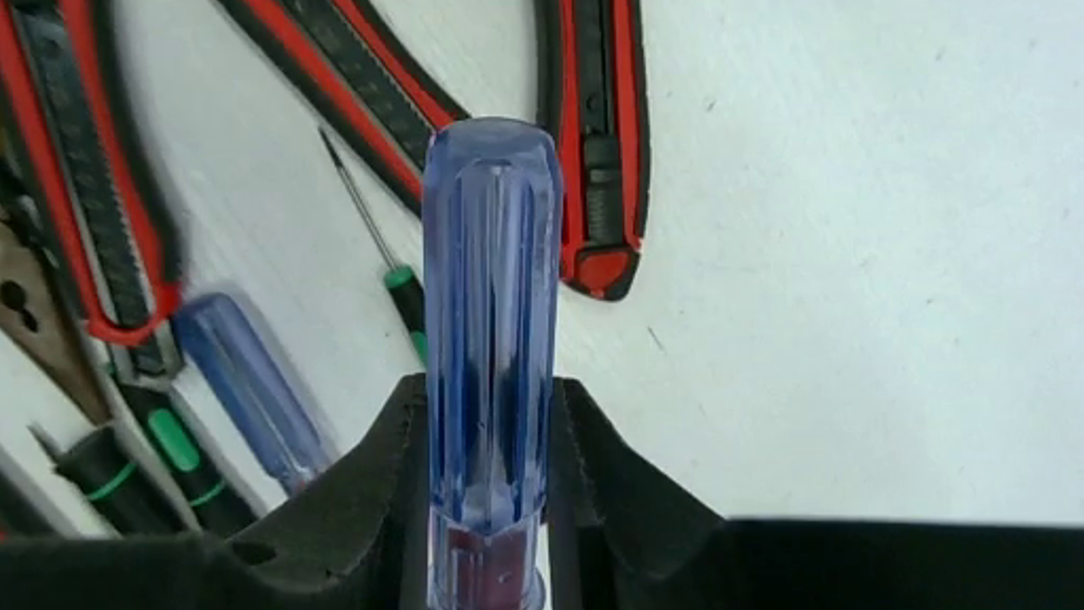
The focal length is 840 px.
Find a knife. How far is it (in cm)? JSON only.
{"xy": [583, 28], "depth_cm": 24.8}
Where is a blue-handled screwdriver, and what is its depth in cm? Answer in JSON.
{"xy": [488, 303], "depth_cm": 12.1}
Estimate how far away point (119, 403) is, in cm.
24.8
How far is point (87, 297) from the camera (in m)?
0.23
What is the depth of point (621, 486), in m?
0.09
